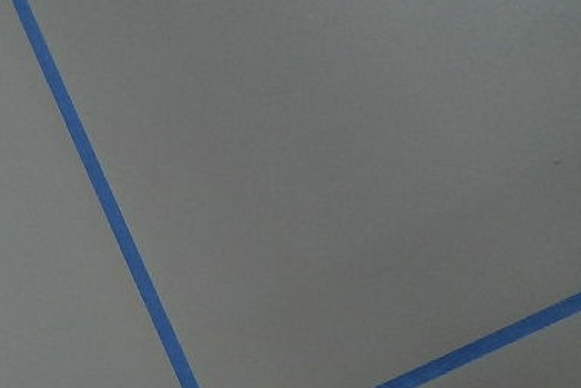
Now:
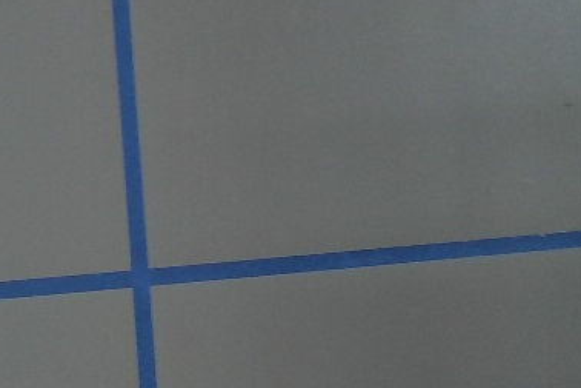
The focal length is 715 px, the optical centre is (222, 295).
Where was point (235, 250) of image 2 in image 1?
out of view
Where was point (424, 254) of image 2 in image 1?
[478, 351]
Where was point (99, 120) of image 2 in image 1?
[140, 337]
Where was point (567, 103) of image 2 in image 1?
[558, 161]
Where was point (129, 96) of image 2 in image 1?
[159, 305]
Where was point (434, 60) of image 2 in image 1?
[416, 171]
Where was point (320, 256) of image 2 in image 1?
[380, 387]
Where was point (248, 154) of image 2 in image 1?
[280, 318]
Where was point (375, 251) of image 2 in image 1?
[430, 365]
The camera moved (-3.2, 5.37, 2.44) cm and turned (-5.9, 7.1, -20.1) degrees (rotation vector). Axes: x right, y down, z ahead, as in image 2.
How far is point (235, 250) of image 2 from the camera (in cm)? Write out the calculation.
Match in image 1: out of view, so can't triangulate
Depth by eye ≈ 41.3 cm
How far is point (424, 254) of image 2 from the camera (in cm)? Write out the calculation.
Match in image 1: (478, 351)
Lens distortion: small
Corrected for the turn = (478, 351) rotated by (5.9, -7.1, 20.1) degrees = (361, 344)
Disparity in y = 344 − 254 = 90 px
Pixels from centre = 344 − 295 = 49 px
Depth = (focal length × move down − pixels from centre × move ahead) ÷ disparity = (715 × 5.37 − 49 × 2.44) ÷ 90 = (3839.55 − 119.56) ÷ 90 = 3719.99 ÷ 90 = 41.3 cm
